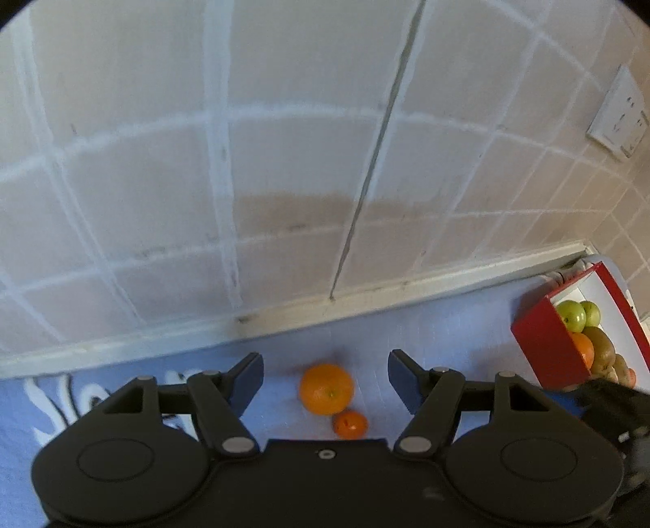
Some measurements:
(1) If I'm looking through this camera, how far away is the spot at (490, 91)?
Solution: 120 millimeters
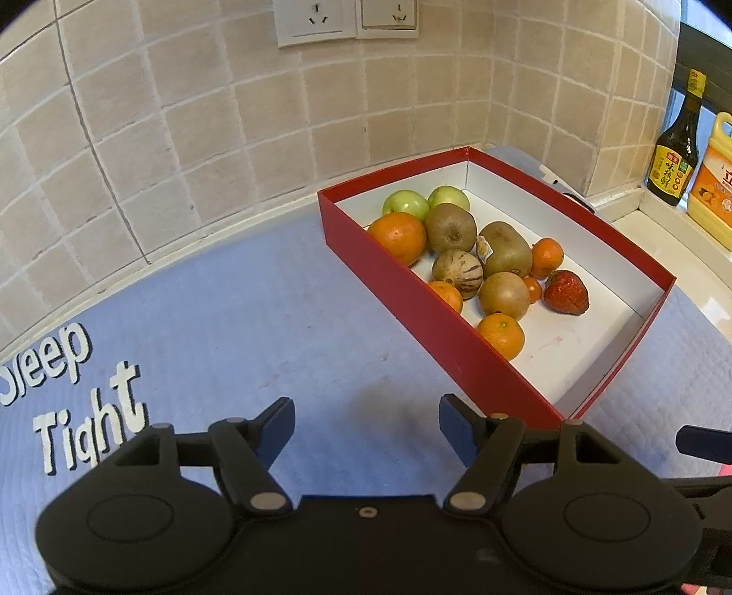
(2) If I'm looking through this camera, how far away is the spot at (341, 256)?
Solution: 346 millimeters
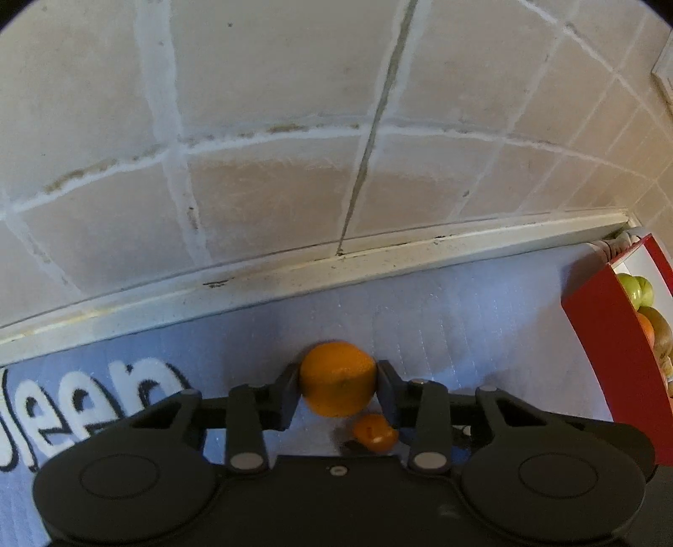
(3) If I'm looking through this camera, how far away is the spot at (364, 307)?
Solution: 179 millimeters
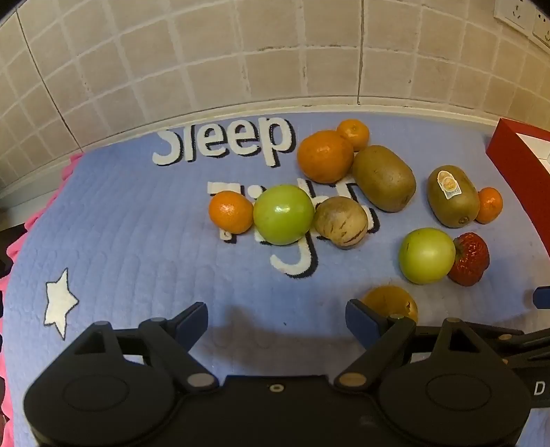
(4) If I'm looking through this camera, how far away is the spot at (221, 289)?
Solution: 203 millimeters
